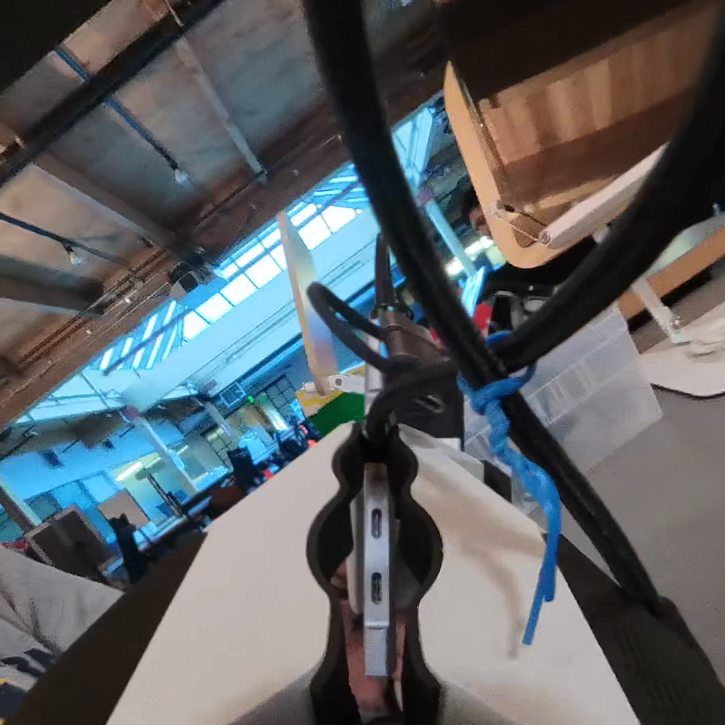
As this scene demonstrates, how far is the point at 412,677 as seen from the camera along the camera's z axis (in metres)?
0.066

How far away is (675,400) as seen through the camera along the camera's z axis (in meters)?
0.440

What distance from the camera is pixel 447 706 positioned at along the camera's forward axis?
61 mm

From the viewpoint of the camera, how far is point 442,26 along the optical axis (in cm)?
63.3

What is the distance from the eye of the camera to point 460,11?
61.2cm

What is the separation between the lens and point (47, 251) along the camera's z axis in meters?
5.071

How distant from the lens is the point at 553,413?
40.9 centimetres

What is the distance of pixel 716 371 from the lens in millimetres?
429
